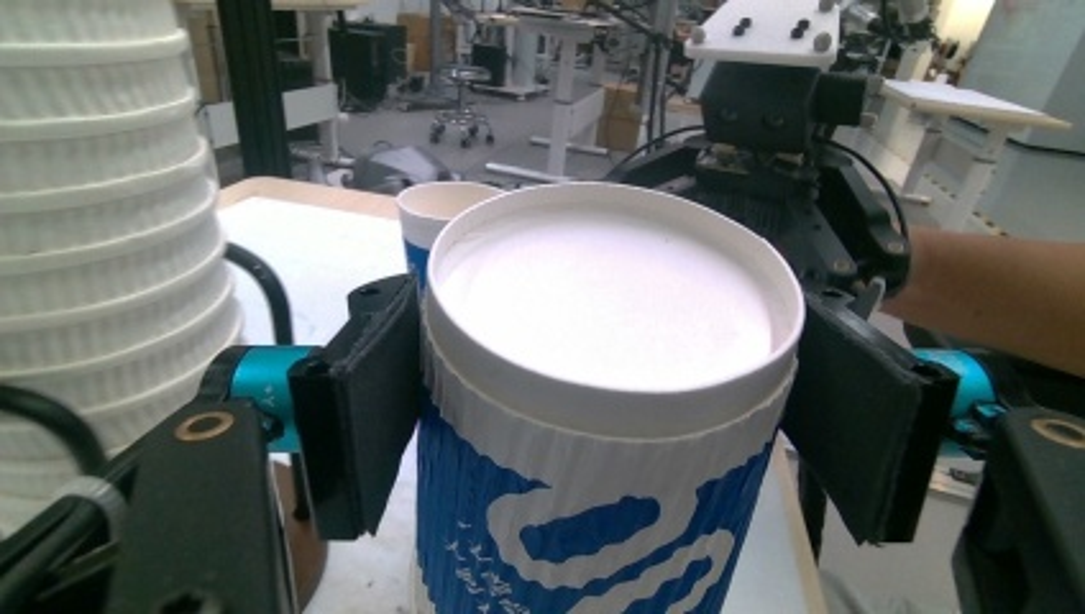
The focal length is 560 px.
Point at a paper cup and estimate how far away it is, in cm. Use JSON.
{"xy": [612, 318], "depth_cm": 8.3}
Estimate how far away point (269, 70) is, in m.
1.243
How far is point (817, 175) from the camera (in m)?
0.220
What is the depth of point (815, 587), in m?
0.248
